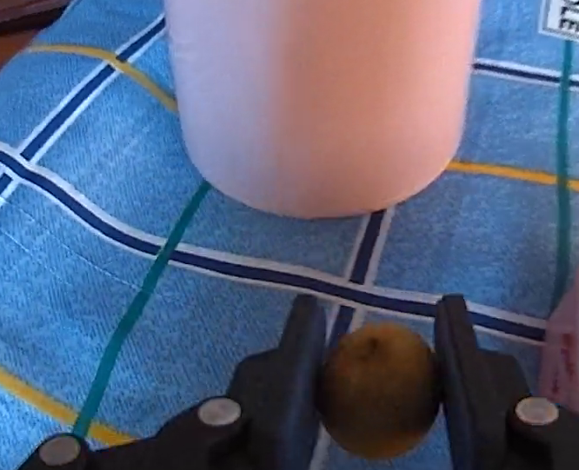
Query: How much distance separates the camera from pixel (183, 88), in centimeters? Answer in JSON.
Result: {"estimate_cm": 20.6}
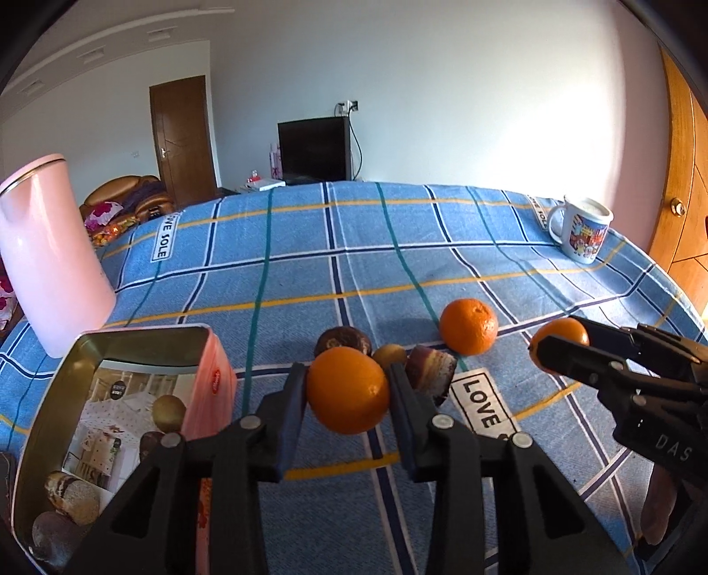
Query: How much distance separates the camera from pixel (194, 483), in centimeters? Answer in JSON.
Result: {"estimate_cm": 5.8}
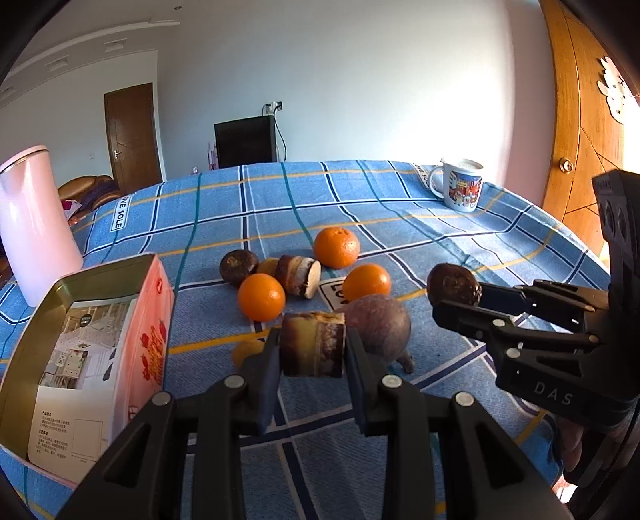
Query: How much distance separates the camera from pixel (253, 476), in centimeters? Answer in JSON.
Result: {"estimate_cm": 9.1}
